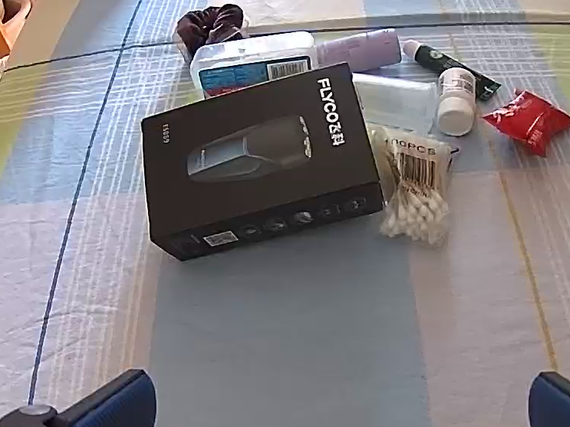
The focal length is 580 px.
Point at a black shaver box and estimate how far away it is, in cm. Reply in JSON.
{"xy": [261, 160], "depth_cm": 30.2}
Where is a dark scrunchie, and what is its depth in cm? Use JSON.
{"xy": [210, 24], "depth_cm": 44.4}
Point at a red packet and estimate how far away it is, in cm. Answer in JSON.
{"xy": [530, 119], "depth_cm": 36.6}
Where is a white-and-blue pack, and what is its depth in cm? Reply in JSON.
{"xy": [253, 57], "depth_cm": 36.4}
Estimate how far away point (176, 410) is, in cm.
28.5
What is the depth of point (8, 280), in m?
0.332
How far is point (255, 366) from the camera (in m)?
0.300
